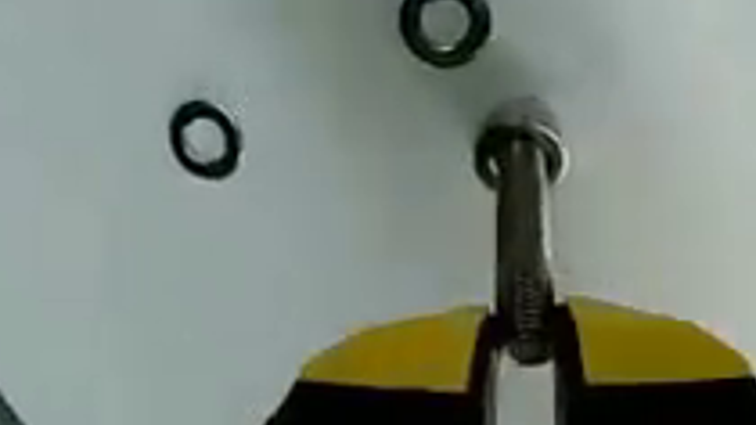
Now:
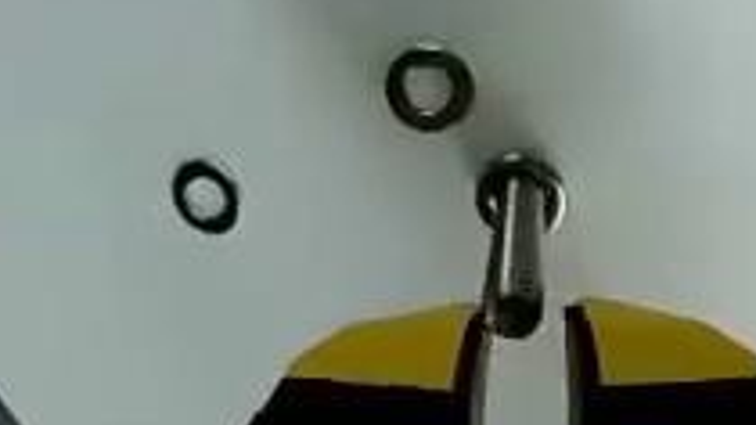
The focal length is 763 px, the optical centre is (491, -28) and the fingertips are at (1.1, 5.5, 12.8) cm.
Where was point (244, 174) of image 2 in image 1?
[245, 116]
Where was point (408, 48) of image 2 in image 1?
out of view
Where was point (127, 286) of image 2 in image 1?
[121, 239]
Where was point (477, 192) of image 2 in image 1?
[475, 153]
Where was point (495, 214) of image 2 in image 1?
[496, 178]
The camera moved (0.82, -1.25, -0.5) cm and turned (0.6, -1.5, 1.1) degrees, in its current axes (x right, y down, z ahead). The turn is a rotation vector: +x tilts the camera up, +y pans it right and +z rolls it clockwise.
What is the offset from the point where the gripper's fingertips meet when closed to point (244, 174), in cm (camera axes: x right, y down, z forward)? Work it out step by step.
Same point in image 1: (245, 116)
Lens distortion: too large to triangulate
Depth by eye ≈ 17.3 cm
Right of the camera ≈ -6.0 cm
Down from the camera ≈ 4.9 cm
From the fingertips = (right, down, depth) - fingertips = (-6.0, 4.9, 17.3) - (1.1, 5.5, 12.8) = (-7.1, -0.6, 4.5) cm
Between the fingers? no
